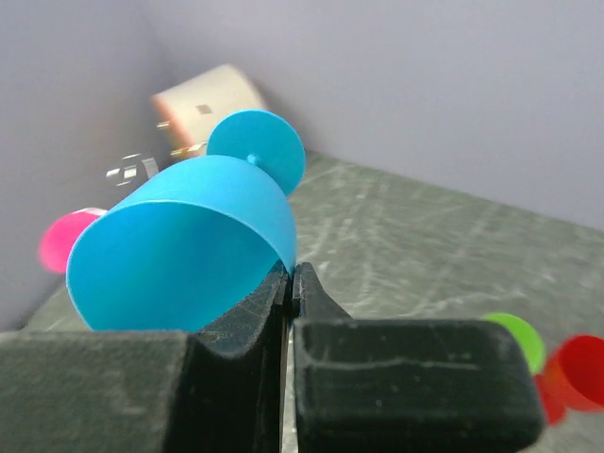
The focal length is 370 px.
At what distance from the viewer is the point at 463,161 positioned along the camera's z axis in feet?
2.431

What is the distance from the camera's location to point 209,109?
699 mm

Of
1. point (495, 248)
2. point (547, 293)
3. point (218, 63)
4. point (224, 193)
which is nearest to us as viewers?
point (224, 193)

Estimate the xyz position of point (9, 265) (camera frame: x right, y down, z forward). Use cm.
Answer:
(-59.0, 8.2, 72.3)

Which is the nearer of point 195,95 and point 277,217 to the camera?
point 277,217

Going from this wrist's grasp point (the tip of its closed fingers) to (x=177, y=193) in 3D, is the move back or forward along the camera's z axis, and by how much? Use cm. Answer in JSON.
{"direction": "back", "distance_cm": 2.8}

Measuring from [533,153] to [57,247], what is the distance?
0.739 meters

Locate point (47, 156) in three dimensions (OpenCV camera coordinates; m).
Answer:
(-0.514, -0.133, 0.722)

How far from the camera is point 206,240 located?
196 mm

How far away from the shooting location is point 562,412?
0.547 m

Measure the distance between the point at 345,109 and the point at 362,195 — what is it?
0.191m

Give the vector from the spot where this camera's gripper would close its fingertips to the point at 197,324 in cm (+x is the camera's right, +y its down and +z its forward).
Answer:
(-4.8, 2.9, 2.1)

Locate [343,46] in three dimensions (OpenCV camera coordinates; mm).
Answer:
(61, -316, 660)

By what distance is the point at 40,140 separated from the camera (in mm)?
703

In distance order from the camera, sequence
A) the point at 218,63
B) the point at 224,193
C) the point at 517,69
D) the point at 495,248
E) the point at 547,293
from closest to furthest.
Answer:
the point at 224,193 < the point at 517,69 < the point at 547,293 < the point at 495,248 < the point at 218,63

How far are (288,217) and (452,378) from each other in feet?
0.419

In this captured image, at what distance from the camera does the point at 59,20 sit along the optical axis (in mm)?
670

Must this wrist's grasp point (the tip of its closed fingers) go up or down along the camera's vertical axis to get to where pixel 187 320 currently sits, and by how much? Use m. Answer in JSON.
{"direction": "down", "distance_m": 0.027}

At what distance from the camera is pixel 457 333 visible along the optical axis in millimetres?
34

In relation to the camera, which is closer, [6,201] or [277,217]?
[277,217]

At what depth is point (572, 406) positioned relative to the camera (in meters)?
0.451

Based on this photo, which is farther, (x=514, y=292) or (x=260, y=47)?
(x=260, y=47)

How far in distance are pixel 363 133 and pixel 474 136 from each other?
0.749 ft

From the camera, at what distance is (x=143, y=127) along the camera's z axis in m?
0.907

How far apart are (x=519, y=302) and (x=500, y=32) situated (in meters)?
0.445

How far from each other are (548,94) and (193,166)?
60.2 centimetres

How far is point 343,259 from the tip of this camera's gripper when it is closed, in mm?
607
